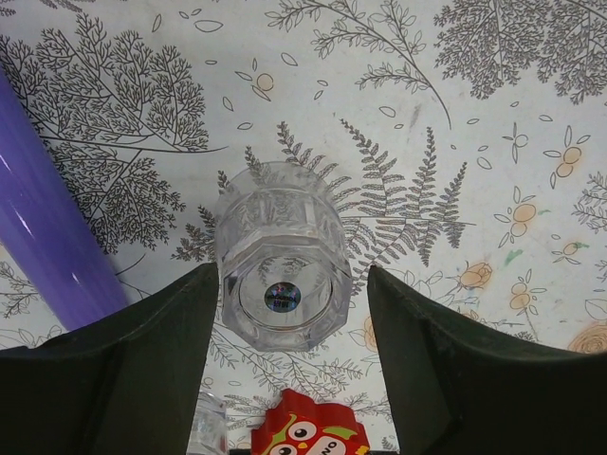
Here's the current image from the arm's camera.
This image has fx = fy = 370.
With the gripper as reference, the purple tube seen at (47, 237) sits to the left.
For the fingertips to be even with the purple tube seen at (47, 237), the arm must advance 15 mm.
